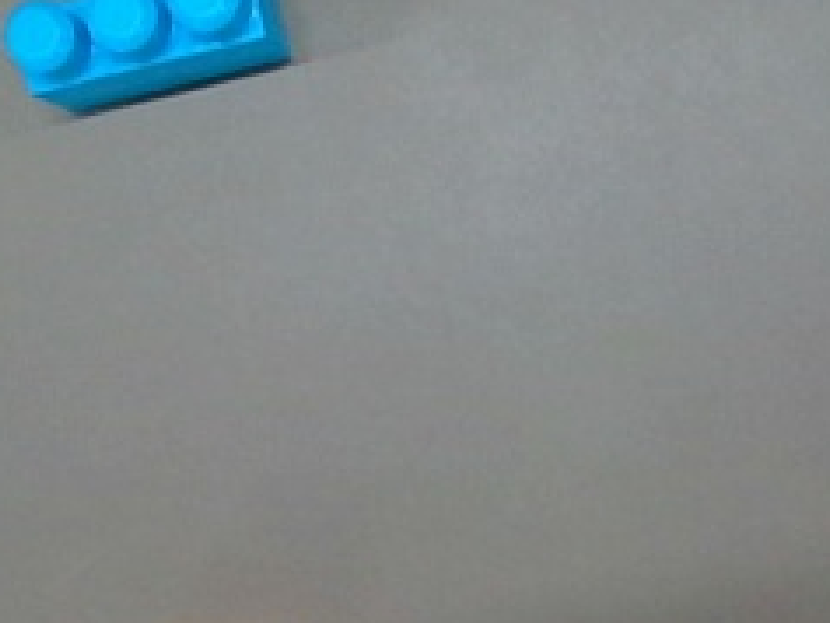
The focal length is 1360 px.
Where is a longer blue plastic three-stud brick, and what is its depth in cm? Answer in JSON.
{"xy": [197, 22], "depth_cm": 49.7}
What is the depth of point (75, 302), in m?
0.554
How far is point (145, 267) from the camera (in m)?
0.552
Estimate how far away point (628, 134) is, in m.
0.538
